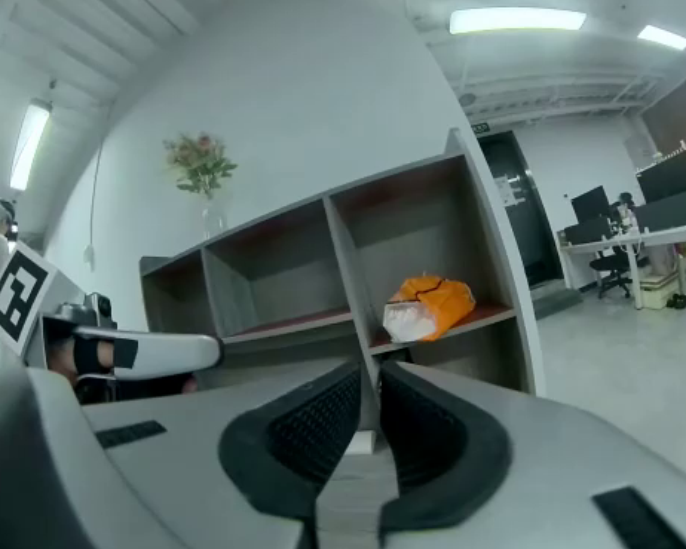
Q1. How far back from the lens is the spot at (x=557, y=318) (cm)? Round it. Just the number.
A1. 205

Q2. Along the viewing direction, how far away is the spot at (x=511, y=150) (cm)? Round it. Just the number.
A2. 257

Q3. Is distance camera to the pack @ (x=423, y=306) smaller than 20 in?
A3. yes

